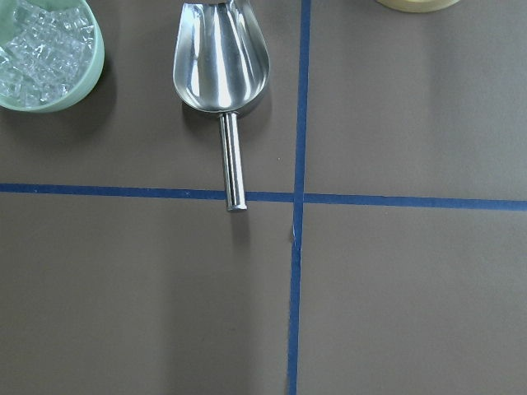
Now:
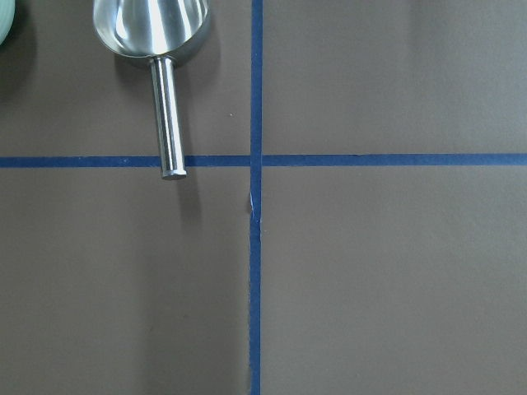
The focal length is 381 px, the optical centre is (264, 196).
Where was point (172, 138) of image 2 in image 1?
[236, 179]
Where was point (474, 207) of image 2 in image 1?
[483, 245]
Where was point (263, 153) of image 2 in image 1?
[305, 192]
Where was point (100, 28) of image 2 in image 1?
[177, 85]
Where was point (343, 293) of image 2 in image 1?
[370, 314]
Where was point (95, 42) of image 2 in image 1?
[165, 94]
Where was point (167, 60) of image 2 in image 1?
[233, 114]
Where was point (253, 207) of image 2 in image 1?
[295, 237]
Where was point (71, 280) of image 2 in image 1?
[135, 294]
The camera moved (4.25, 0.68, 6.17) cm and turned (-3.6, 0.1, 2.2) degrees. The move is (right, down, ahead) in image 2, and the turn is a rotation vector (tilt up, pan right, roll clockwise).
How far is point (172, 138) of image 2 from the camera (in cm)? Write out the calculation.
Same point in image 1: (236, 179)
Lens distortion: small
Without the rotation = (236, 179) rotated by (3.6, -0.1, -2.2) degrees = (234, 156)
Parallax in x = 234 − 172 = 62 px
Pixels from centre = 234 − 264 = -30 px
Depth = (focal length × move right − pixels from centre × move ahead) ÷ parallax = (381 × 4.25 − (-30) × 6.17) ÷ 62 = (1619.25 − (-185.1)) ÷ 62 = 1804.35 ÷ 62 = 29.1 cm
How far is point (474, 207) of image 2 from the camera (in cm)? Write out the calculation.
Same point in image 1: (483, 245)
Lens distortion: small
Without the rotation = (483, 245) rotated by (3.6, -0.1, -2.2) degrees = (482, 212)
Parallax in x = 482 − 474 = 8 px, too small to triangulate
Depth by eye ≈ 32.7 cm
